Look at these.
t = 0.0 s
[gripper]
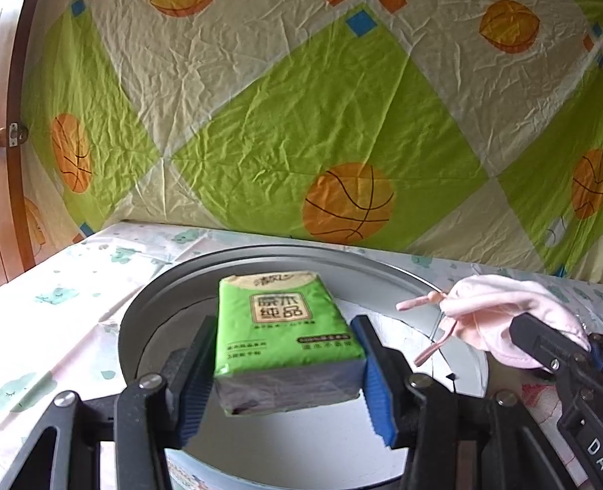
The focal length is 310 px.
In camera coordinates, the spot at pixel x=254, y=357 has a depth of 9 cm.
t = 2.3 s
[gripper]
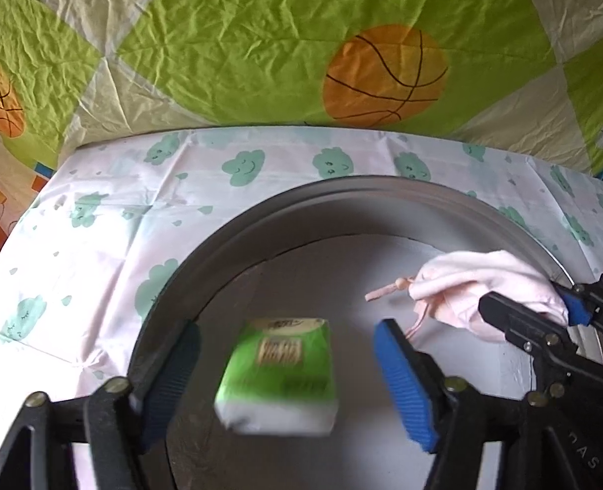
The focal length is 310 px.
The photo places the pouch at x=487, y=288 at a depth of 13 cm.
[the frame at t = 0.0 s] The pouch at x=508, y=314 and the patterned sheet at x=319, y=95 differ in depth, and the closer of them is the pouch.
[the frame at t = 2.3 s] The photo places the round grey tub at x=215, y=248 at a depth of 17 cm.
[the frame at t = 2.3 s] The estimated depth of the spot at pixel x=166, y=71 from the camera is 27 cm.
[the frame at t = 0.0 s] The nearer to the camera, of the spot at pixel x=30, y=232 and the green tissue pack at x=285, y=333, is the green tissue pack at x=285, y=333.
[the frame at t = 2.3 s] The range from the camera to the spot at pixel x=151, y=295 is 21 cm.
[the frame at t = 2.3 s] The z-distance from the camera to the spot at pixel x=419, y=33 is 24 cm.
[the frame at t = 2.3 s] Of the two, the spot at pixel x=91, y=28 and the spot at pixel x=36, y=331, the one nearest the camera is the spot at pixel x=36, y=331.
